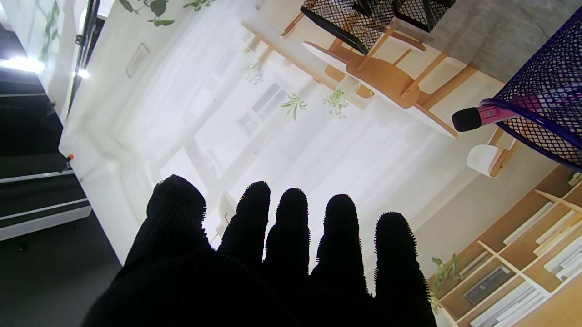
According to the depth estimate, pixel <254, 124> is 653 millimeters from the camera.
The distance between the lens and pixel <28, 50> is 1460 millimeters.
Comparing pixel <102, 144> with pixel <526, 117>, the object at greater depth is pixel <102, 144>.
